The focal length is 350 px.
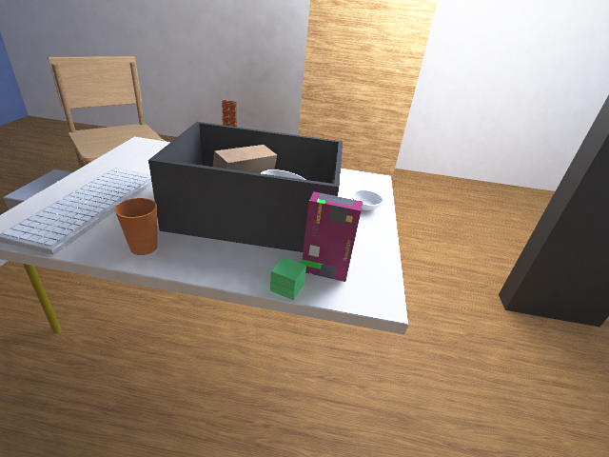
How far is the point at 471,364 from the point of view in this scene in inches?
59.79

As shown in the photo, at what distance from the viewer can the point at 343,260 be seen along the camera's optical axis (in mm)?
683

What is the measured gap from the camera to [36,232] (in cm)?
72.0

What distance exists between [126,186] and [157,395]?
2.629ft

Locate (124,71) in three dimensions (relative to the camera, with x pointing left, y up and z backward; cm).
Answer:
(103.7, 90.0, -203.5)

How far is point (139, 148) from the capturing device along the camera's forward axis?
1155mm

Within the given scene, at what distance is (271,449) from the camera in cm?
116.1

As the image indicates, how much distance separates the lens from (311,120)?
2.269 metres

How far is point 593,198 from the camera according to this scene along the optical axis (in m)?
1.434

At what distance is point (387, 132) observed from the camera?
7.339 feet

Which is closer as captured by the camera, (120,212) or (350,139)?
(120,212)

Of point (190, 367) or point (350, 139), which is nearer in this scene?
point (190, 367)

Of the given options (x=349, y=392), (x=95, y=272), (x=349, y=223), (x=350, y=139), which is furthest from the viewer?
(x=350, y=139)

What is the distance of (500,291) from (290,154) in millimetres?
1540

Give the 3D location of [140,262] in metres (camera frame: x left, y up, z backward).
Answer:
(0.325, -0.067, -0.701)

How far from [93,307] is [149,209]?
1.123 meters

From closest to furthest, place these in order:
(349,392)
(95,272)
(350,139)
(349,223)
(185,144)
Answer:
(349,223) < (95,272) < (185,144) < (349,392) < (350,139)

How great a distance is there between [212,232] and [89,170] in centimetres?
48.7

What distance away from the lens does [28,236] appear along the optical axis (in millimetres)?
706

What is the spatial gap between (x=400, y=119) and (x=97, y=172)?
5.734 ft

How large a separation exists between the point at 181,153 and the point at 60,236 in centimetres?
30.1

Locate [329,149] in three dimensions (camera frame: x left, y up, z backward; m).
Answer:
(-0.064, 0.200, -0.903)

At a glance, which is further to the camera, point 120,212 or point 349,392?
point 349,392
